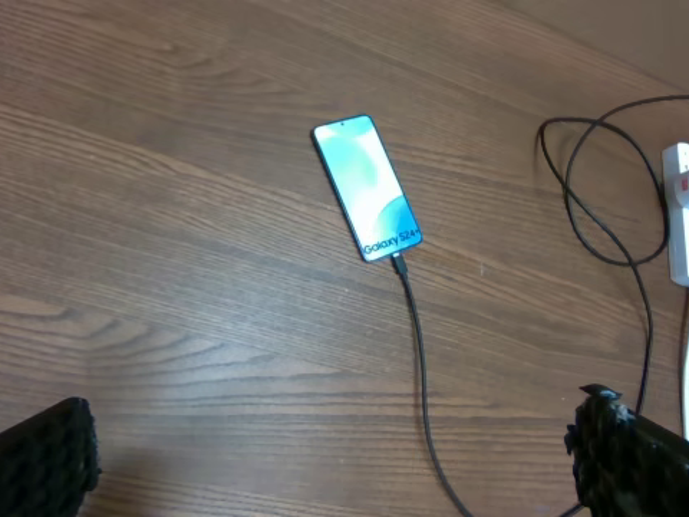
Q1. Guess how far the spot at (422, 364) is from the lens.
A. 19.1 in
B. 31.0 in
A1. A. 19.1 in

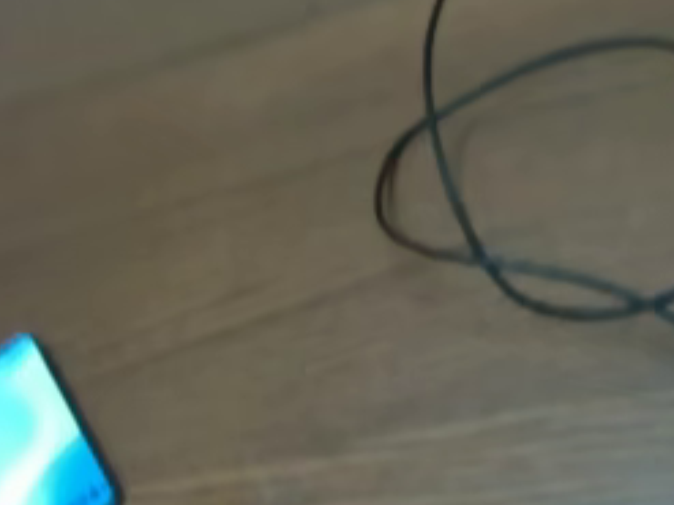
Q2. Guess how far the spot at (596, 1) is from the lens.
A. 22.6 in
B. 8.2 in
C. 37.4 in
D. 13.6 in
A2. A. 22.6 in

